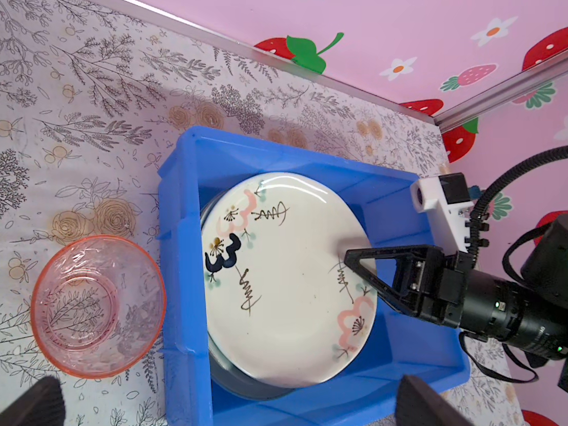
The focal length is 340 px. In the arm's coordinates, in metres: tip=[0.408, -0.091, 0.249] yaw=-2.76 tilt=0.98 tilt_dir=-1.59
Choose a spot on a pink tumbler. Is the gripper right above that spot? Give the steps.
Pink tumbler: at (98, 304)
Where the gripper would land: (105, 376)
Error right in the picture: about 0.007 m, after correcting for the viewing angle (in raw pixels, the point is left of the landing spot)
Error up in the picture: about 0.051 m
Picture right, in the arm's axes = (cos(yaw), sin(yaw)) = (cos(-2.76), sin(-2.76)) = (-0.928, -0.372)
Picture up, in the arm's axes = (-sin(yaw), cos(yaw)) = (0.372, -0.928)
Move = error right * picture right + error up * picture up = 0.007 * (-0.928, -0.372) + 0.051 * (0.372, -0.928) = (0.012, -0.050) m
Target = tip + move = (0.408, -0.091) + (0.012, -0.050) = (0.420, -0.141) m
Distance to move = sqrt(0.012^2 + (-0.050)^2) = 0.051 m
Lined up (within 0.02 m)? 0.051 >= 0.02, so no
